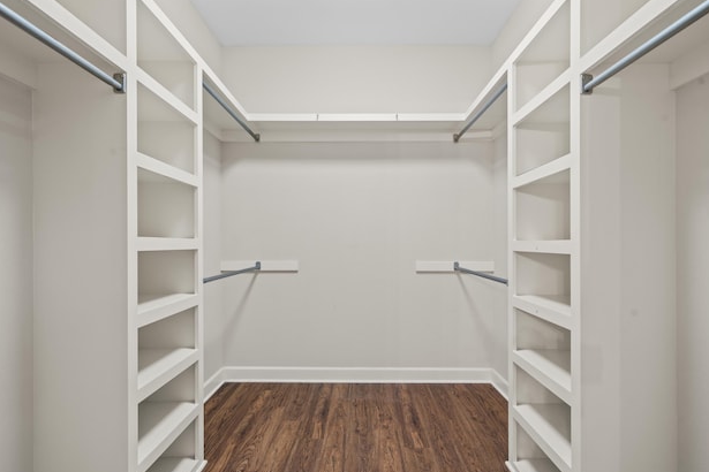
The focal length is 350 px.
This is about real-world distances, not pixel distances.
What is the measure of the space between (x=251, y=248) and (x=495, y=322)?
75.1 inches

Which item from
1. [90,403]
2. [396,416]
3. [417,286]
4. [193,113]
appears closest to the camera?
[90,403]

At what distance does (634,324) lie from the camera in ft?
4.00

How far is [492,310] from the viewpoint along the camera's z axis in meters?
2.63

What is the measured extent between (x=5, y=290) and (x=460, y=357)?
2.57m

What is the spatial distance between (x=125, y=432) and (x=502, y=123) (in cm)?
261

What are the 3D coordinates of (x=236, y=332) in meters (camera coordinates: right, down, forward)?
(-0.89, 0.73, 2.70)

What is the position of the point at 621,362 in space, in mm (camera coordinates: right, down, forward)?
(911, 430, 1196)

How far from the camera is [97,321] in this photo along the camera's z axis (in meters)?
1.18

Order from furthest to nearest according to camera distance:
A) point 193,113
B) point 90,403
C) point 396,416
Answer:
point 396,416
point 193,113
point 90,403

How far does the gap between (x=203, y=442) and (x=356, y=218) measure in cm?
168

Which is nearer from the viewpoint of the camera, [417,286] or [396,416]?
[396,416]

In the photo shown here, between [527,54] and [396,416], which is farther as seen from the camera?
[396,416]

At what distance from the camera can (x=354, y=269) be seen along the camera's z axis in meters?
2.70

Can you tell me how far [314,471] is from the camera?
1.63 m

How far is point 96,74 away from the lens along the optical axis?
1067 millimetres

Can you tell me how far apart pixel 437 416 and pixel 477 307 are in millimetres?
875

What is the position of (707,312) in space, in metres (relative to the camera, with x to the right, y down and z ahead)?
(1.22, 0.27, 1.21)

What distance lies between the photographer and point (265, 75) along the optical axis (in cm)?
269

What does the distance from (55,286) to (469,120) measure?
89.1 inches

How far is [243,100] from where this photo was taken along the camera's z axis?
8.85 ft

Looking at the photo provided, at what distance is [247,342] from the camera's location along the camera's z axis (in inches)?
106

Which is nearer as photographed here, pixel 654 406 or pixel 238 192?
pixel 654 406
